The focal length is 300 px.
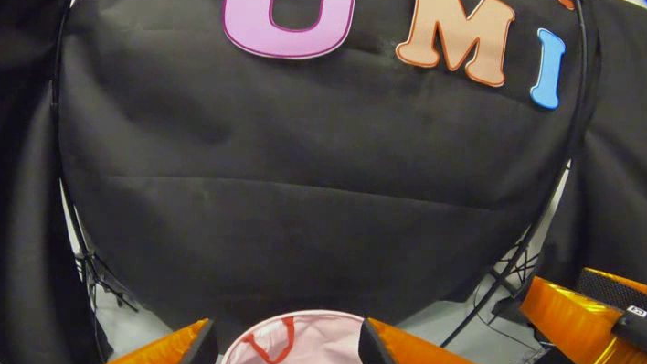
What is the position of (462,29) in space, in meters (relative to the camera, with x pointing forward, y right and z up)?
(0.521, 0.323, 0.391)

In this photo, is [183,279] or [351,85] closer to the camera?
[351,85]

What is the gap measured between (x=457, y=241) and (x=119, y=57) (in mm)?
985

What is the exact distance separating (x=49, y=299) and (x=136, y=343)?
48.1cm

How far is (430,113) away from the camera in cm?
60.9

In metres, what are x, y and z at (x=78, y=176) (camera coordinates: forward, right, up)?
(0.474, -0.530, 0.028)

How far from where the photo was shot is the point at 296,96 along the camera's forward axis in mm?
540

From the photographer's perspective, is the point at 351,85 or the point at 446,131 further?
the point at 446,131

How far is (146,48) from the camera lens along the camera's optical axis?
425mm

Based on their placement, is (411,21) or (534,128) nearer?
(411,21)

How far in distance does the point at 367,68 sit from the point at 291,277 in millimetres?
597

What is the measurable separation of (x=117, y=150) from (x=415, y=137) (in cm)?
63.6

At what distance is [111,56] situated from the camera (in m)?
0.405

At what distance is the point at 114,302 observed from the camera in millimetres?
790

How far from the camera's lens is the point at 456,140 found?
0.647 meters

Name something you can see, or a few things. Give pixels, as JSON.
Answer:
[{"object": "pink laundry hamper", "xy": [299, 354]}]

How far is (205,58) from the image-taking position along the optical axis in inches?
18.51

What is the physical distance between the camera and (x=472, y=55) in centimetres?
55.6
